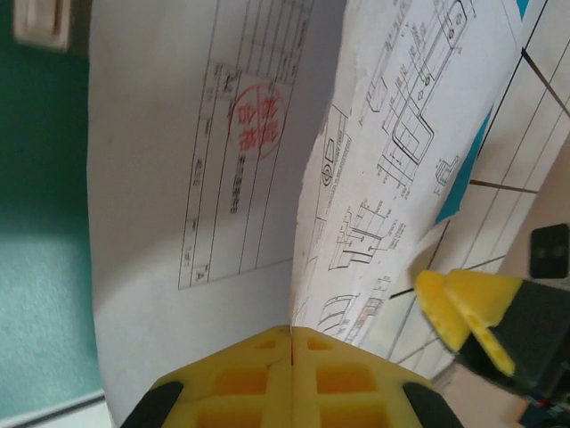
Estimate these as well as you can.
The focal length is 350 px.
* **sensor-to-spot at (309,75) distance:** 0.13 m
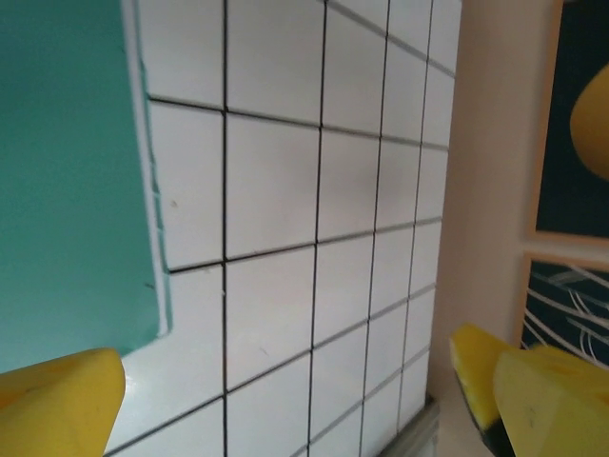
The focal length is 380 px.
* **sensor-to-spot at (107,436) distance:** 0.09 m
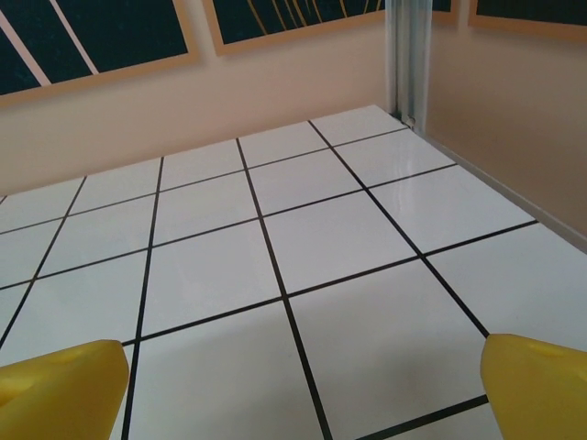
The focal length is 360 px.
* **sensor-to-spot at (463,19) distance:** 0.39 m
